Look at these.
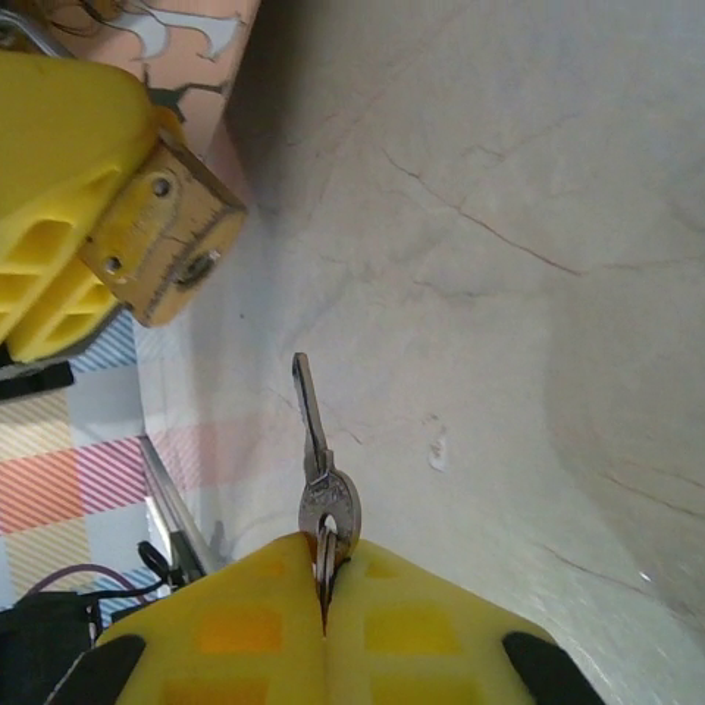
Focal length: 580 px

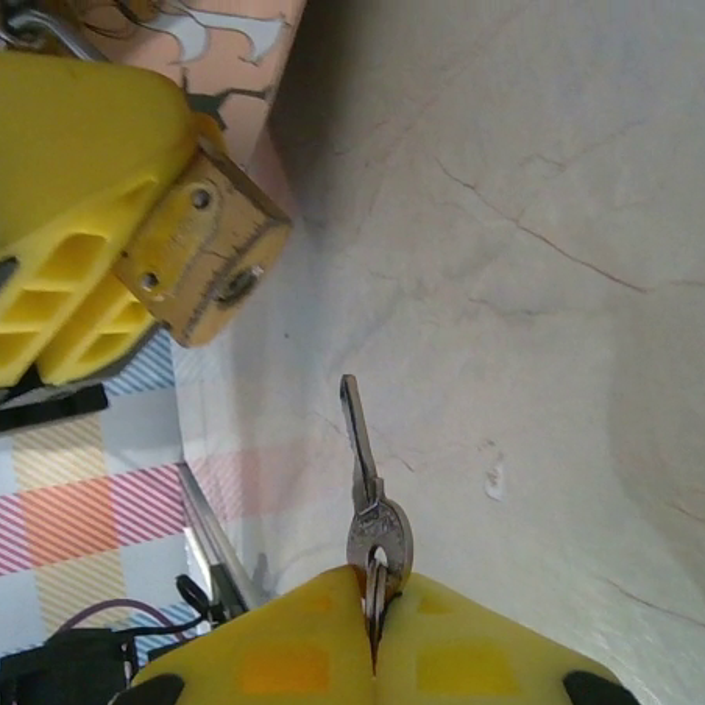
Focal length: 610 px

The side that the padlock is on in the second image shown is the left.
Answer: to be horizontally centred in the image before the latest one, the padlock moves right.
